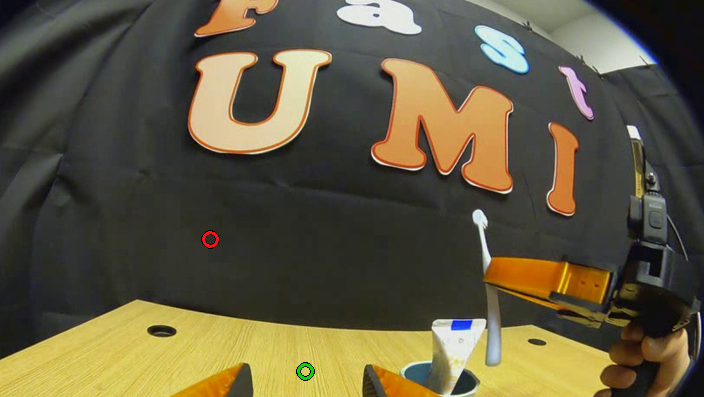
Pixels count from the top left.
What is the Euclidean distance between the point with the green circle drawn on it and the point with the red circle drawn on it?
39.4 centimeters.
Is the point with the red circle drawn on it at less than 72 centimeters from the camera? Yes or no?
Yes.
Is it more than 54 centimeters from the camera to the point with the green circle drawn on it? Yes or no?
No.
